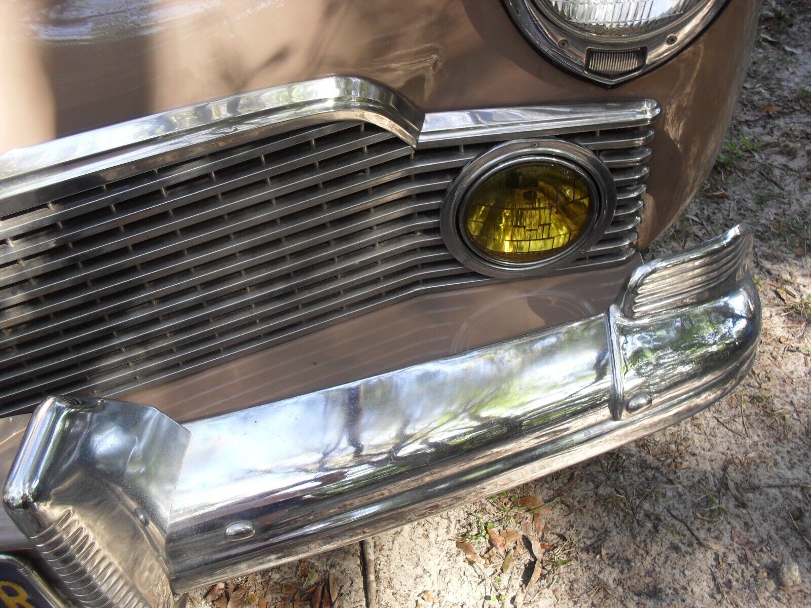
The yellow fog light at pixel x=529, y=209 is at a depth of 1044mm.
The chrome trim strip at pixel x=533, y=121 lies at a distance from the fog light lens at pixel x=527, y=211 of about 87mm.
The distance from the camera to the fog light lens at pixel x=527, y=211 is 1045mm.
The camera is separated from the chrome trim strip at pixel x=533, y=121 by 1017mm.
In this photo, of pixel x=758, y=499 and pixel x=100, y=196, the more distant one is pixel x=758, y=499.
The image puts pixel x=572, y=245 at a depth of 1094mm.
